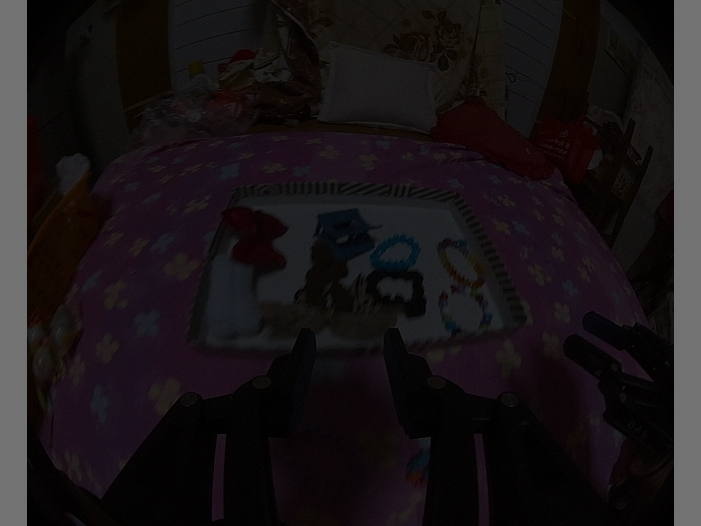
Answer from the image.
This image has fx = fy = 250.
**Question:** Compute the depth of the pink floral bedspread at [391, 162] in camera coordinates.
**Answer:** 433mm

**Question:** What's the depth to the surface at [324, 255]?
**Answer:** 247mm

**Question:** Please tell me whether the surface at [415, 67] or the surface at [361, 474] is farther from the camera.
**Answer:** the surface at [415, 67]

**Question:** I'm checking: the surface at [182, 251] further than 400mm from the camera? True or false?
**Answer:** false

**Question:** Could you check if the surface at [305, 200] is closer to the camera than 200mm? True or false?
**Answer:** false

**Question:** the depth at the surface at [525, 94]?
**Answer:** 753mm

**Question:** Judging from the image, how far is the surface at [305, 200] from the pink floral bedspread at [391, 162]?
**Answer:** 201mm

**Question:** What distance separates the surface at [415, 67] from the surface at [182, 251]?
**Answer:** 974mm

